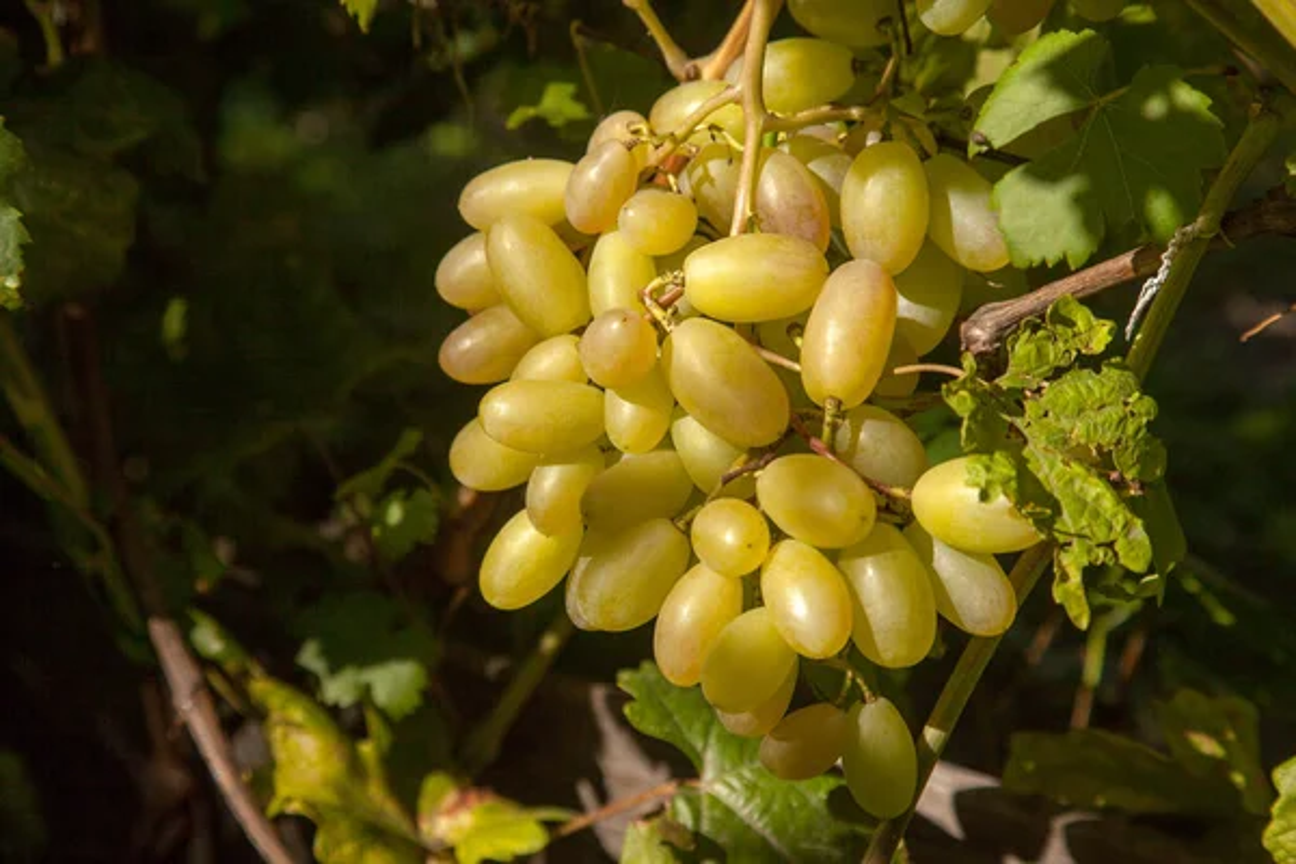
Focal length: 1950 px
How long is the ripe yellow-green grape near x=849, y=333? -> 2.7 centimetres
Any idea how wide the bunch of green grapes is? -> 11.2 centimetres
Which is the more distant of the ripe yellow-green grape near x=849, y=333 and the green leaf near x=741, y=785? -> the green leaf
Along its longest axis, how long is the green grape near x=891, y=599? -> 2.6 centimetres
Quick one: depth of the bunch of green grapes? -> 35.7 centimetres
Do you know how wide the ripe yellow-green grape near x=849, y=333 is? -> 1.5 centimetres
